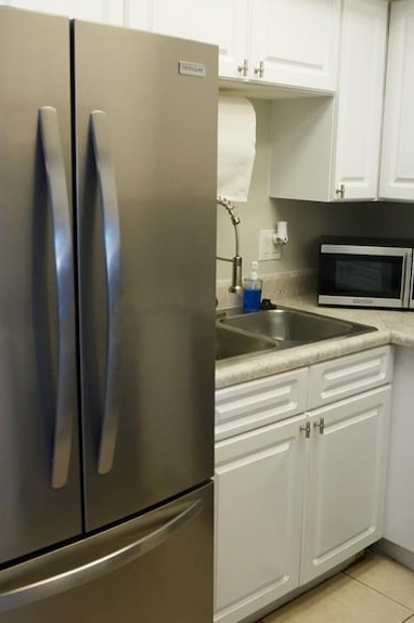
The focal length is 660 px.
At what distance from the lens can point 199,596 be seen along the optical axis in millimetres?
1720

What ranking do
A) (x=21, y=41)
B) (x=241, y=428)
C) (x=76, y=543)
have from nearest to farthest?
(x=21, y=41) → (x=76, y=543) → (x=241, y=428)

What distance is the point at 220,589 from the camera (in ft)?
6.47

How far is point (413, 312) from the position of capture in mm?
2631

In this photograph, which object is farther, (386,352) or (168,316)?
(386,352)

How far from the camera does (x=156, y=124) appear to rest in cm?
140

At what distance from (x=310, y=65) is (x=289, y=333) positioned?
1.01 m

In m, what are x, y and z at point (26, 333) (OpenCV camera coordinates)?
(-0.35, 0.04, 1.28)

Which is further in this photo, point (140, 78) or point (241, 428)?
point (241, 428)

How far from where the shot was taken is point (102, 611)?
4.90 feet

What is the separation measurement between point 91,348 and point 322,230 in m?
1.86

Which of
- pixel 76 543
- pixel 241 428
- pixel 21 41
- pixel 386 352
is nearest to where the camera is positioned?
pixel 21 41

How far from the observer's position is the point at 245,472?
1.96 metres

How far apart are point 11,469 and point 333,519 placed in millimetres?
1353

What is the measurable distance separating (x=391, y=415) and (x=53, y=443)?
1.48 meters

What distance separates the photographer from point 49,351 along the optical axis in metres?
1.31

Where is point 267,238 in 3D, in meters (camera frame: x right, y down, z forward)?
(0.25, -0.31, 2.77)

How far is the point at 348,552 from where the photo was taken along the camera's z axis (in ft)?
7.91

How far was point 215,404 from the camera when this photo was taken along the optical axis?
1739 mm

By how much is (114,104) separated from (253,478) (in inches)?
46.4

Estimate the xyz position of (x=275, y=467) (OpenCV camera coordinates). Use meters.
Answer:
(0.21, 0.48, 2.05)

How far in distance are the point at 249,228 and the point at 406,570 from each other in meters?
1.46

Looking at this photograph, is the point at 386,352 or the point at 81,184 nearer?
the point at 81,184
